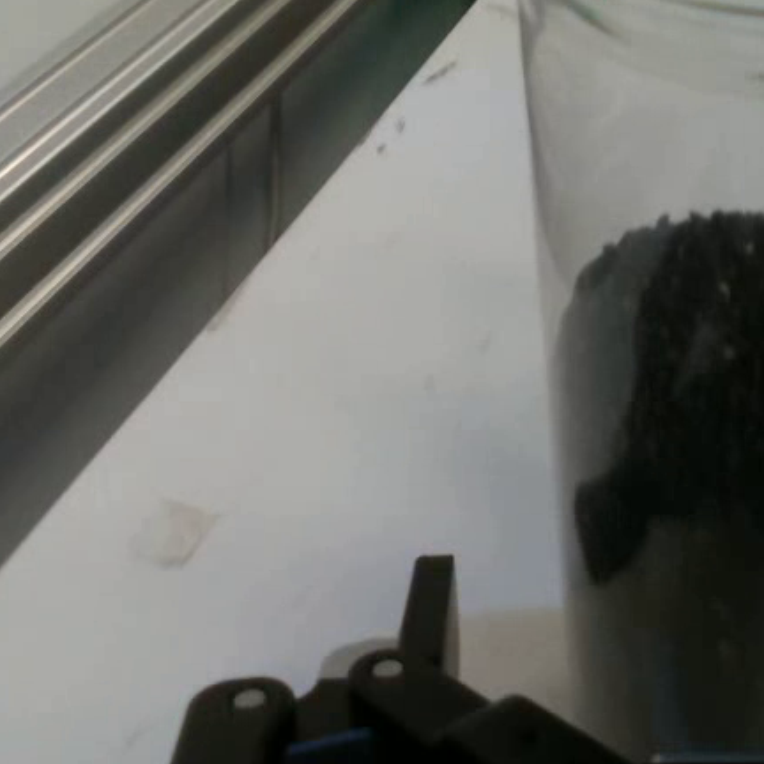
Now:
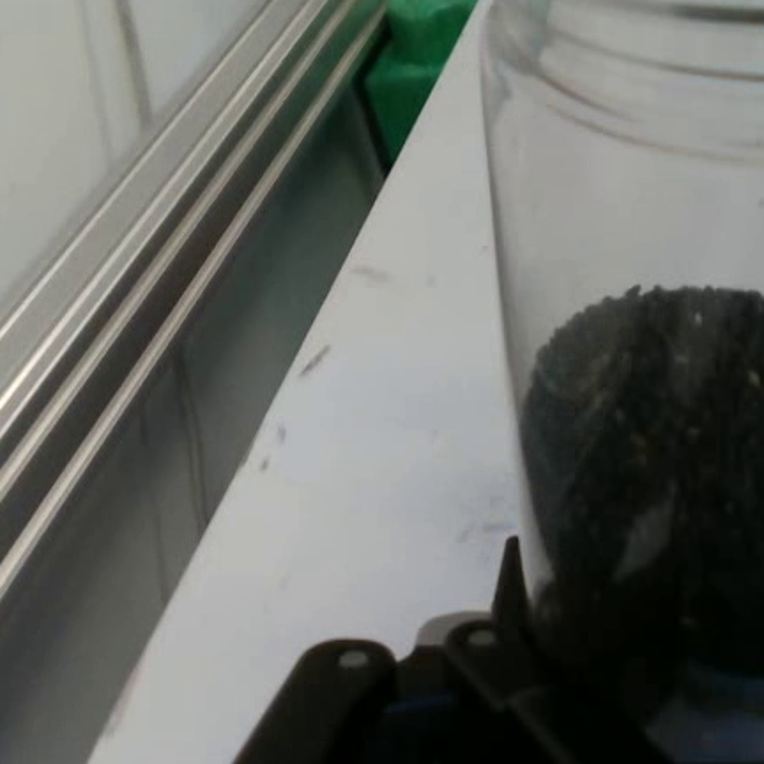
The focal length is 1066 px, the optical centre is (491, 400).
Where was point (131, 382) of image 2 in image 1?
[240, 101]
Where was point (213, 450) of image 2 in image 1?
[287, 223]
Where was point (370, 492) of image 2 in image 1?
[482, 183]
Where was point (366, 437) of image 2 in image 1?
[484, 140]
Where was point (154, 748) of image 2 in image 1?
[254, 348]
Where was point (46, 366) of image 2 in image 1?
[170, 52]
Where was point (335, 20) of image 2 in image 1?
out of view
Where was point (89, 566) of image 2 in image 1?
[160, 291]
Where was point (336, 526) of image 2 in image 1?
[446, 205]
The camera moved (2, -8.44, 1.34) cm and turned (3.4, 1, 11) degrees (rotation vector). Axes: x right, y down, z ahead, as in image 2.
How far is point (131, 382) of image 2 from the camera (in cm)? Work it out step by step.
Match in image 1: (240, 101)
Lens distortion: small
Without the rotation = (240, 101) rotated by (-3.4, -1, -11) degrees = (178, 221)
Disparity in y = 221 - 382 = -161 px
Pixels from centre = 221 - 400 = -179 px
Depth = (focal length * move down - pixels from centre * move ahead) / disparity = (1066 * (-8.44) - (-179) * 1.34) / (-161) = (-8997.04 - (-239.86)) / (-161) = -8757.18 / (-161) = 54.4 cm
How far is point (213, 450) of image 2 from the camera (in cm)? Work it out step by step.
Match in image 1: (287, 223)
Lens distortion: small
Without the rotation = (287, 223) rotated by (-3.4, -1, -11) degrees = (245, 330)
Disparity in y = 330 - 450 = -120 px
Pixels from centre = 330 - 400 = -70 px
Depth = (focal length * move down - pixels from centre * move ahead) / disparity = (1066 * (-8.44) - (-70) * 1.34) / (-120) = (-8997.04 - (-93.8)) / (-120) = -8903.24 / (-120) = 74.2 cm
